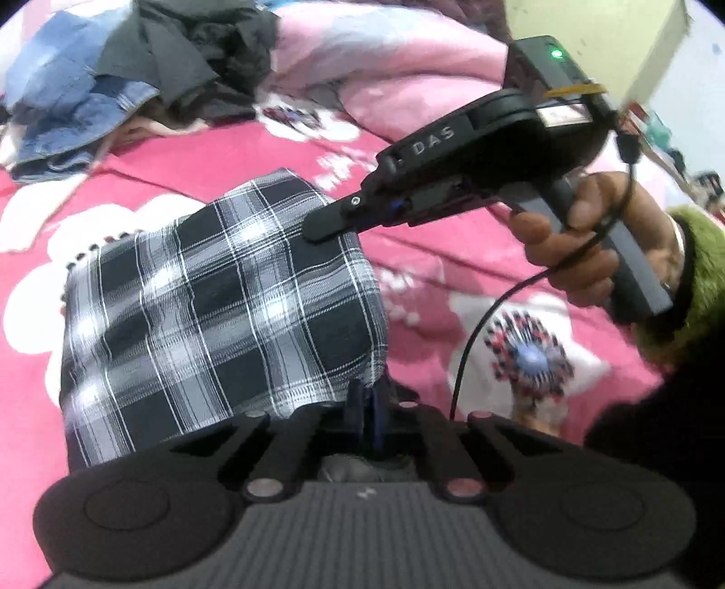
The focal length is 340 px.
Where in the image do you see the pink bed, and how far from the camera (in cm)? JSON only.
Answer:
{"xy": [453, 272], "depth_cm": 36.2}

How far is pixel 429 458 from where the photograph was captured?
0.071m

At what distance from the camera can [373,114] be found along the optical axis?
0.510 m

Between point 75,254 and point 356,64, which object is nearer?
point 75,254

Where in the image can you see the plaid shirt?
(218, 317)

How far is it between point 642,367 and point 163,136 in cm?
78.0

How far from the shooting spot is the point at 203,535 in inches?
1.71

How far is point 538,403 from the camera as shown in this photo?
0.304 m

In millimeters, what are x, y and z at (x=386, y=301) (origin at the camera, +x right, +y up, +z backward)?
(21, 8, -315)

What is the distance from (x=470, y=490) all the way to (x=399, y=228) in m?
0.341

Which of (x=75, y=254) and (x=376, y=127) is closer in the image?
(x=75, y=254)

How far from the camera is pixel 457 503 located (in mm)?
55

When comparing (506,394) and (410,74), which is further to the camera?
(410,74)

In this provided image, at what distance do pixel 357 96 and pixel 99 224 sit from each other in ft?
1.517

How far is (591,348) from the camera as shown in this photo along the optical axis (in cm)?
37.0

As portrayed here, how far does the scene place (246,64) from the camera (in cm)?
42.2

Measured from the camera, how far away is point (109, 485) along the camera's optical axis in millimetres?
50

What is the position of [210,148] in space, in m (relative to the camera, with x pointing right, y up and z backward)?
(-0.209, 0.220, -0.390)

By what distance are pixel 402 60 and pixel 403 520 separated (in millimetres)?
583
